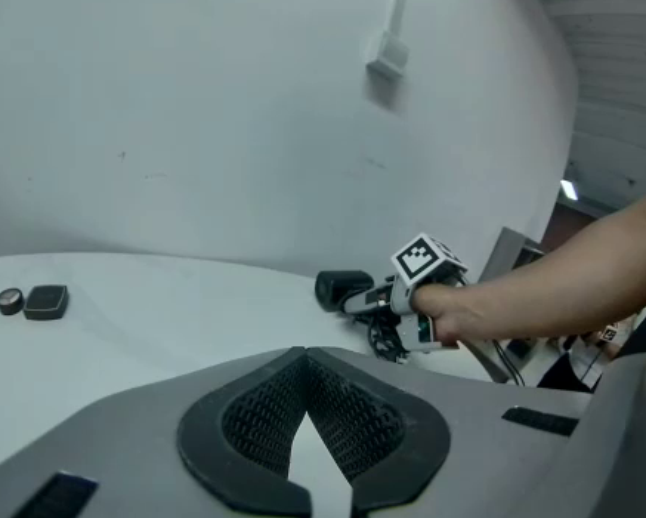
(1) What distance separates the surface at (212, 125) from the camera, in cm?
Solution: It's 36.8 cm away.
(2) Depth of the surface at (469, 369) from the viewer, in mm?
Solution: About 425 mm.
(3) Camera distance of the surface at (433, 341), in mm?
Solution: I'd say 290 mm.
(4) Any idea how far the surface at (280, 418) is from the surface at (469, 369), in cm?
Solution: Around 50.7 cm.
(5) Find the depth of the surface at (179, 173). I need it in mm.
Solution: I'd estimate 384 mm.
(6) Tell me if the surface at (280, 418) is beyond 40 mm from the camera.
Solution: yes
